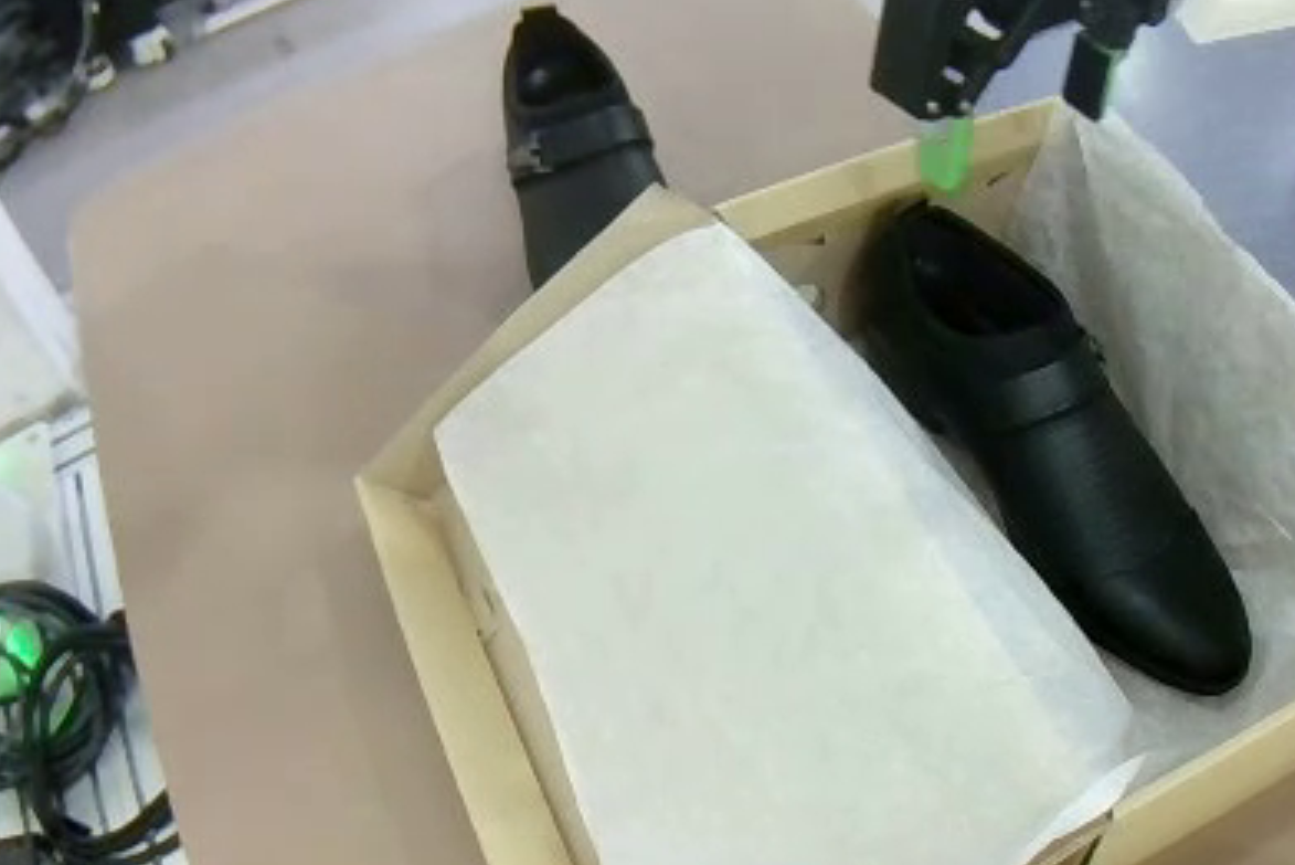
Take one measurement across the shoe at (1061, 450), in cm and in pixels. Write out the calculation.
Physical span ≈ 24.7 cm
Endpoints: (888, 226), (1241, 682)
Span in pixels = sqrt((1241 - 888)^2 + (682 - 226)^2) = 577 px
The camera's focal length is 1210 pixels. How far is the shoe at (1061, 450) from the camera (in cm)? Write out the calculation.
Distance from the camera = focal length * physical span / span in pixels = 1210 * 24.7 / 577 = 51.8 cm
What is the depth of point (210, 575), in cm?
63.3
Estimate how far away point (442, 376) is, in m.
0.672
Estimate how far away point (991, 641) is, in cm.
38.9
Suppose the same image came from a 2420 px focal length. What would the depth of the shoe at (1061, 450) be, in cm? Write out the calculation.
Distance from the camera = focal length * physical span / span in pixels = 2420 * 24.7 / 577 = 103.6 cm
